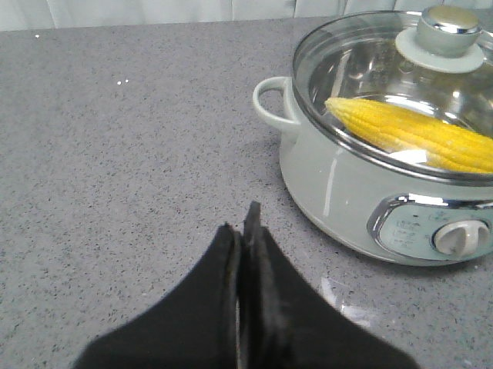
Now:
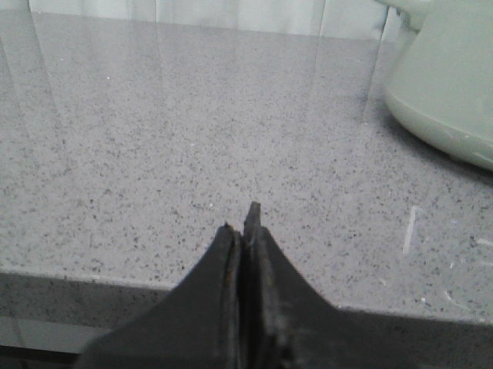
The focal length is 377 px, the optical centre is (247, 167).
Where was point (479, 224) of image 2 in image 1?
hidden
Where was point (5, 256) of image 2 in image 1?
out of view
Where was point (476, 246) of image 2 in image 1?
hidden
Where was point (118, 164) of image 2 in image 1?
[58, 312]
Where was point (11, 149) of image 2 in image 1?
out of view
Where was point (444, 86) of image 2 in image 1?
[319, 196]
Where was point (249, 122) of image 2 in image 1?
[168, 212]
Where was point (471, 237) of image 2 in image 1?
hidden
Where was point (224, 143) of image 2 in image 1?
[148, 253]
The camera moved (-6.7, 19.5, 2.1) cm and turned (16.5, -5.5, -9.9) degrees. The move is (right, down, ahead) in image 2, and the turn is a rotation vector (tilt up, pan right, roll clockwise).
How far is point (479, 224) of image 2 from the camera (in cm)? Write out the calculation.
Same point in image 1: hidden, so can't triangulate
Depth by eye ~ 24.7 cm
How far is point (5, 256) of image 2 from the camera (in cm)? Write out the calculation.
Same point in image 1: out of view, so can't triangulate
Depth by eye ~ 20.0 cm
